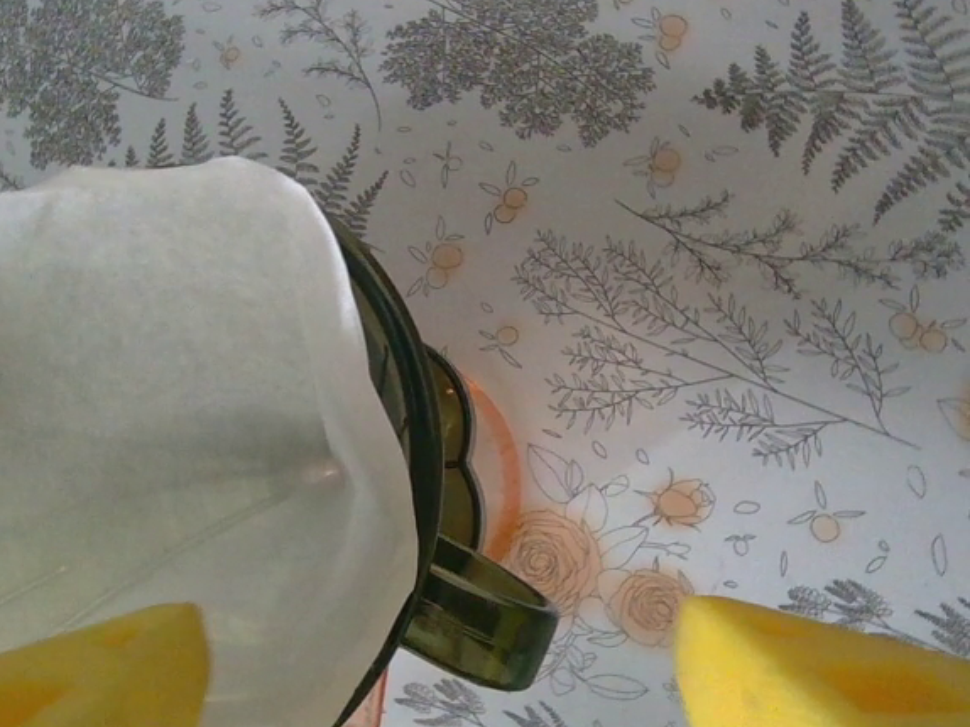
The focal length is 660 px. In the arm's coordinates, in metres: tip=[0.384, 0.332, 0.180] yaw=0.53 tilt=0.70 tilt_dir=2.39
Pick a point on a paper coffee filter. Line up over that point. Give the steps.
Paper coffee filter: pixel (137, 415)
Where the gripper would land: (455, 623)
Offset right in the image: about -0.049 m
Offset up in the image: about 0.033 m
Image right, in the arm's axes = (cos(yaw), sin(yaw)) = (cos(0.53), sin(0.53)) = (0.863, 0.506)
Image up, in the arm's axes = (-sin(yaw), cos(yaw)) = (-0.506, 0.863)
Move = offset right * image right + offset up * image up = -0.049 * (0.863, 0.506) + 0.033 * (-0.506, 0.863) = (-0.059, 0.004) m
Goal = tip + move = (0.384, 0.332) + (-0.059, 0.004) = (0.325, 0.336) m
Distance to move = sqrt((-0.059)^2 + 0.004^2) = 0.059 m
Lined up before the move (within 0.02 m)? 0.059 >= 0.02, so no
